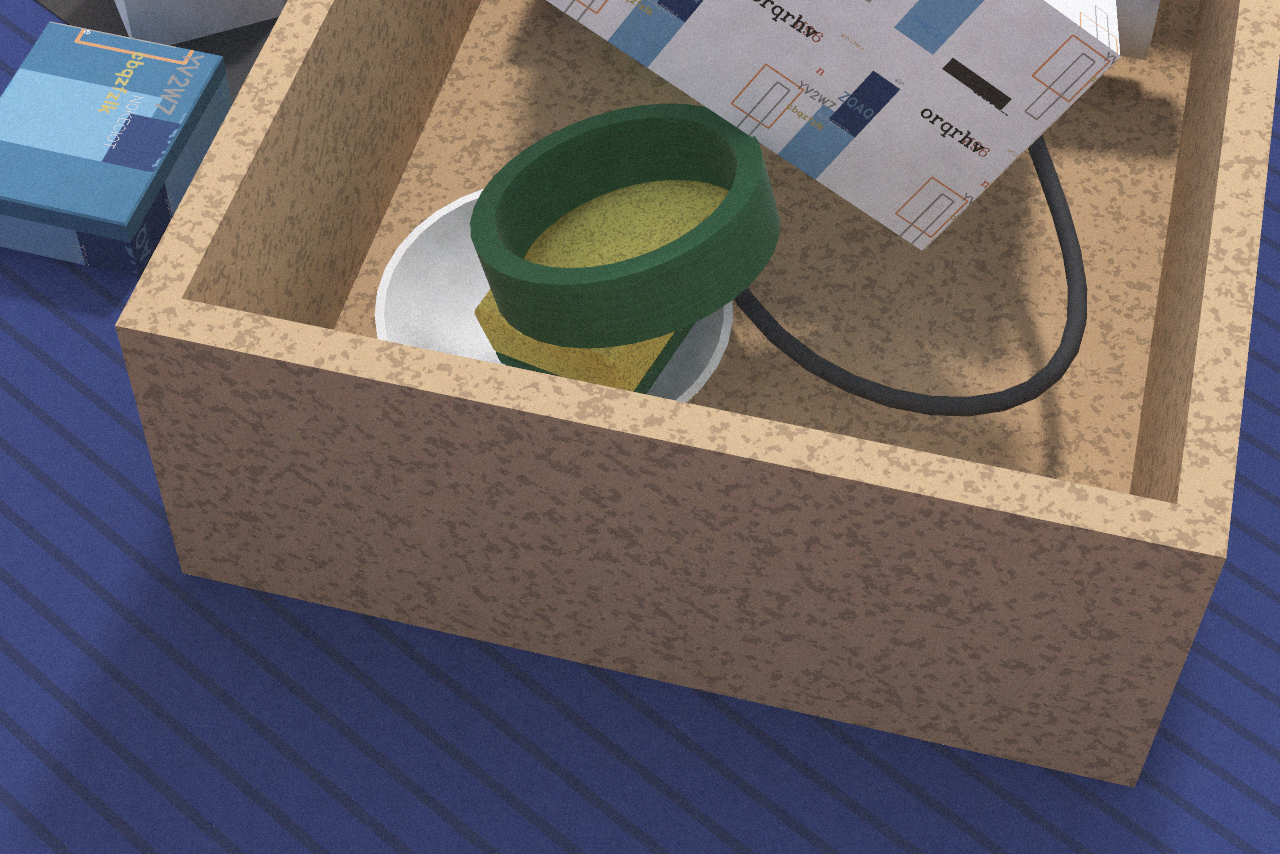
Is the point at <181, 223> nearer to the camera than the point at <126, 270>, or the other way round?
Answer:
The point at <181, 223>
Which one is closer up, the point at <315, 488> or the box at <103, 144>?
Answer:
The point at <315, 488>
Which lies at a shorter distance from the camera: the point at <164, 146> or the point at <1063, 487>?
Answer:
The point at <1063, 487>
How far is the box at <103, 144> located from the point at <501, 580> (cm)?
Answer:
Approx. 23.9 cm
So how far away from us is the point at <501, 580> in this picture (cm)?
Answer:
Approx. 64.2 cm
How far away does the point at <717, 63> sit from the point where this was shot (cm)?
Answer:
Approx. 64.3 cm
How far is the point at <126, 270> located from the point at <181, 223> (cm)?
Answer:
Approx. 15.4 cm
